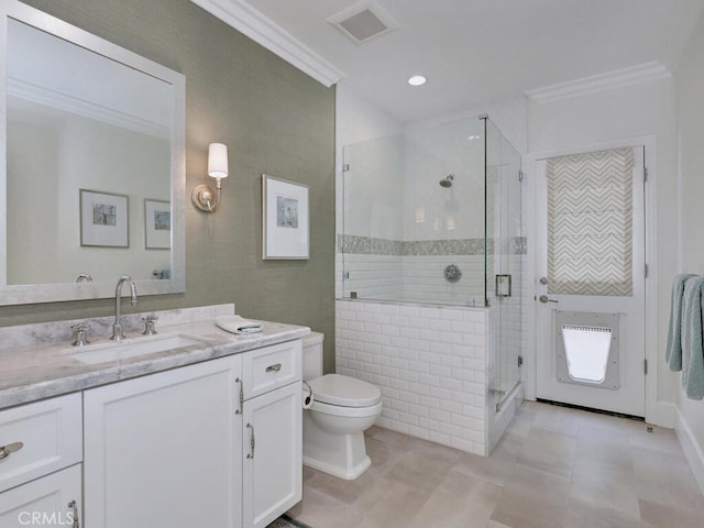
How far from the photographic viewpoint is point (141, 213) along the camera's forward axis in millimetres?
1773

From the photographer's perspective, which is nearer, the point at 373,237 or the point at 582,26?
the point at 582,26

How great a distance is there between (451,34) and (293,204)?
1.47 meters

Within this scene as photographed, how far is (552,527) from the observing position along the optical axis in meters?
1.70

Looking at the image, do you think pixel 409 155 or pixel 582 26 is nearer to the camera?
pixel 582 26

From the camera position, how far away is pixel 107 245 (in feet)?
5.43

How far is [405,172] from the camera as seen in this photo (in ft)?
11.4

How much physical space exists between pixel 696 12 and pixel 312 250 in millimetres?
2647

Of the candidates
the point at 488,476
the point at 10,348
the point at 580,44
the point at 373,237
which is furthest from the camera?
the point at 373,237

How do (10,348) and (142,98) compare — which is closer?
(10,348)

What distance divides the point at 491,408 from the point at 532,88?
255cm

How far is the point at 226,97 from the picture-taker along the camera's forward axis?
2.14 metres

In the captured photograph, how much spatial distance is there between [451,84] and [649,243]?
1.93 m

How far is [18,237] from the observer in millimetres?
1408

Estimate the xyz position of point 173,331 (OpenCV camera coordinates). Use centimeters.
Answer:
(-79, 30, 170)

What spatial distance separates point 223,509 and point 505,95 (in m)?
3.51

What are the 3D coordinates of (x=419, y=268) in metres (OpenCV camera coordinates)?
(0.60, 0.04, 3.37)

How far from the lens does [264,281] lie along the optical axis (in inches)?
93.6

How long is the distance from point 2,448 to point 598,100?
12.8ft

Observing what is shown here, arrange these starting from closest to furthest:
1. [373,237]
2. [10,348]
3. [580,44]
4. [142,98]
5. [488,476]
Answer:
[10,348] → [142,98] → [488,476] → [580,44] → [373,237]

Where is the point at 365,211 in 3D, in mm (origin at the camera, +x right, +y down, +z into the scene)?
(118, -447, 3273)

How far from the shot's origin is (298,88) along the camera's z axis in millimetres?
2639

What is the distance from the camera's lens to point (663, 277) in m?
2.78
